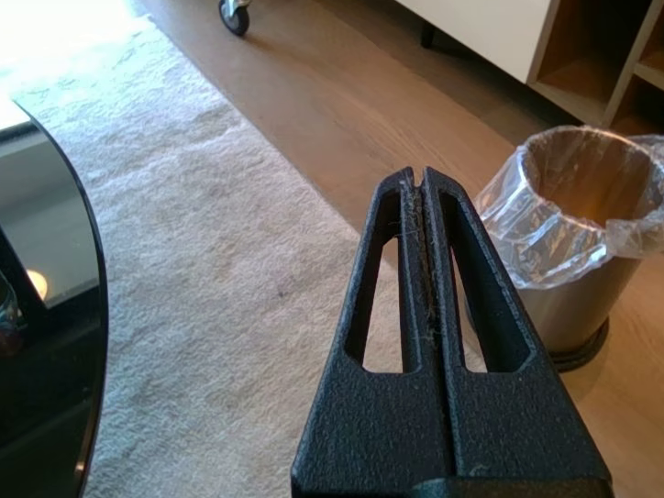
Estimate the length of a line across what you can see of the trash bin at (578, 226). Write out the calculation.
Real span ≈ 21.1 cm
Edges: (498, 172), (637, 267)
Span in the image = √((637 - 498)² + (267 - 172)²) = 168 px
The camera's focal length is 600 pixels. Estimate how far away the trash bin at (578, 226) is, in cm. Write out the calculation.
Depth = focal length × real span / span in the image = 600 × 21.1 / 168 = 75.4 cm
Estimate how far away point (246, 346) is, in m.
0.906
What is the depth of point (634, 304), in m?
1.002
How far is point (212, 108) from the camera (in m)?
1.290
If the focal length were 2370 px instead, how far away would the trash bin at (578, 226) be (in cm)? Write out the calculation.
Depth = focal length × real span / span in the image = 2370 × 21.1 / 168 = 297.7 cm
